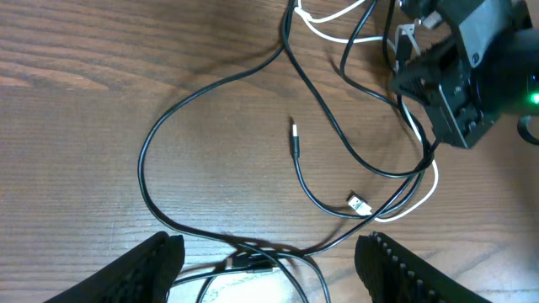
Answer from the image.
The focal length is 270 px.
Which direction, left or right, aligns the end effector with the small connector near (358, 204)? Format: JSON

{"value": "right"}

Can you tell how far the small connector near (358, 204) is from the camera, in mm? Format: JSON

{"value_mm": 304}

